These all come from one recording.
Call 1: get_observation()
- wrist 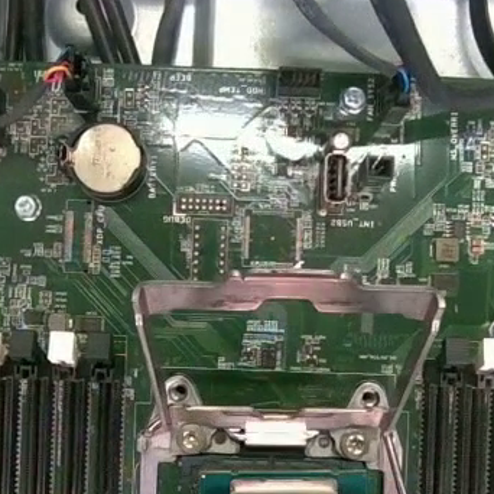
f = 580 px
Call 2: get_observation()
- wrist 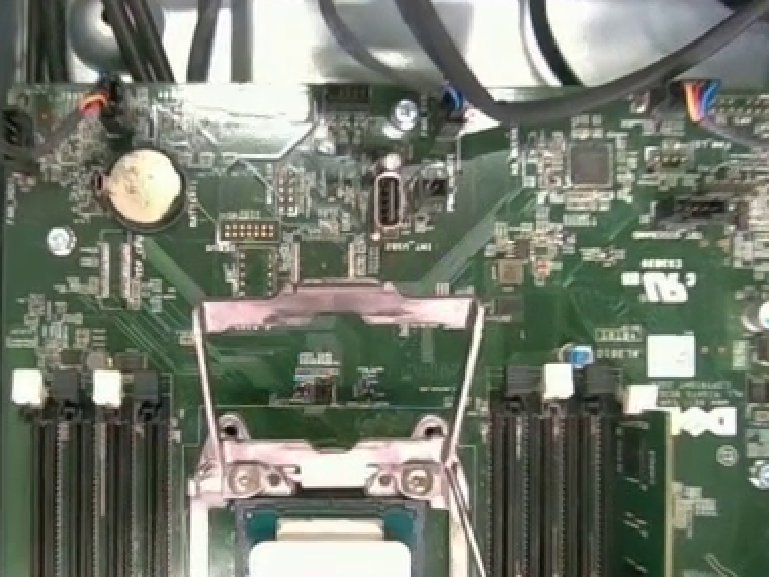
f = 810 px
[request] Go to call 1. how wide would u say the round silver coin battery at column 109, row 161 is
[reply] 2.3 centimetres
